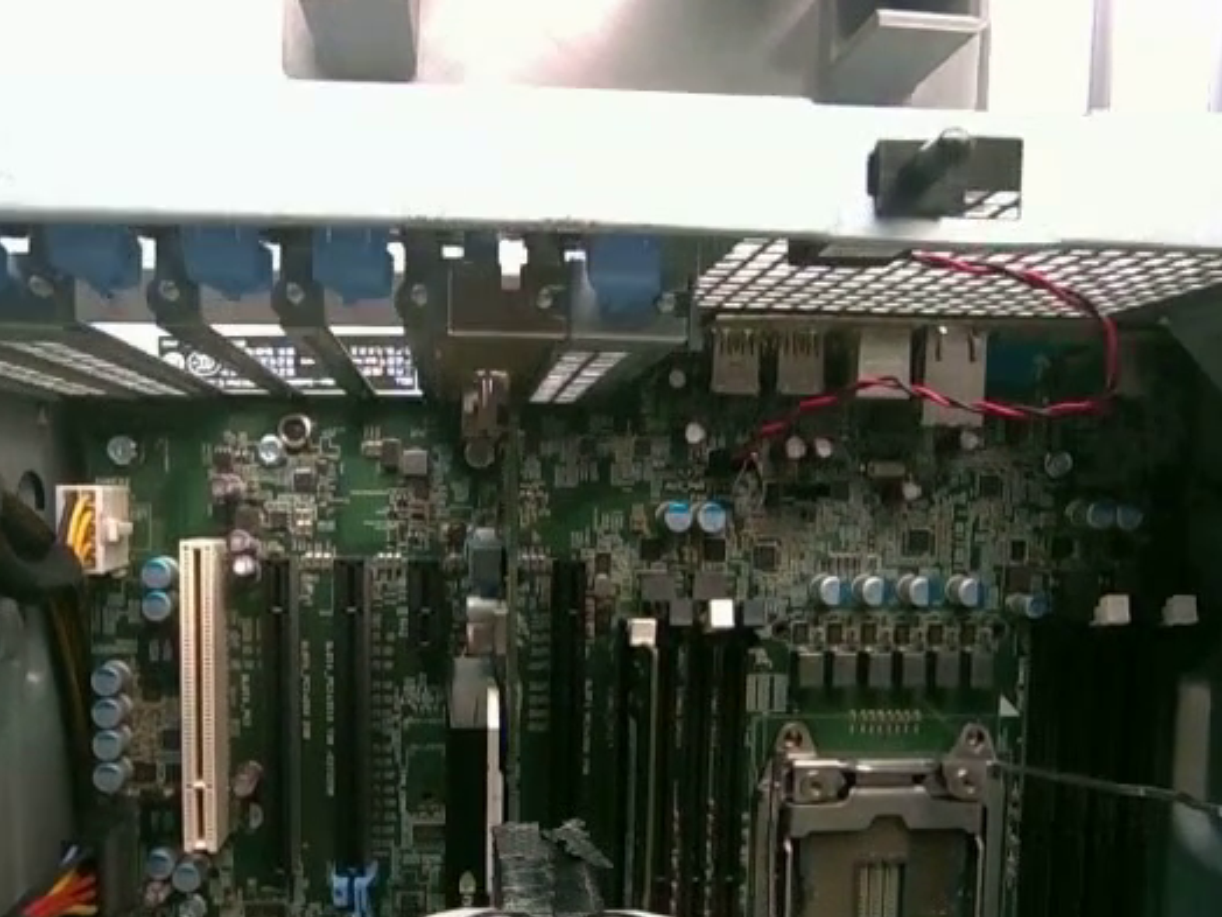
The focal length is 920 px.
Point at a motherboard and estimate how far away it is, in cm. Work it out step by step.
Location: (696, 628)
Opposite edges: (95, 645), (1027, 672)
Size in the image = √((1027 - 95)² + (672 - 645)²) = 932 px
True size ≈ 27.3 cm
Depth = focal length × true size / size in the image = 920 × 27.3 / 932 = 26.9 cm
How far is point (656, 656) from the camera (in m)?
0.246
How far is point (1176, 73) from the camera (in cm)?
28.3
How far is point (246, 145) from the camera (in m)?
0.108
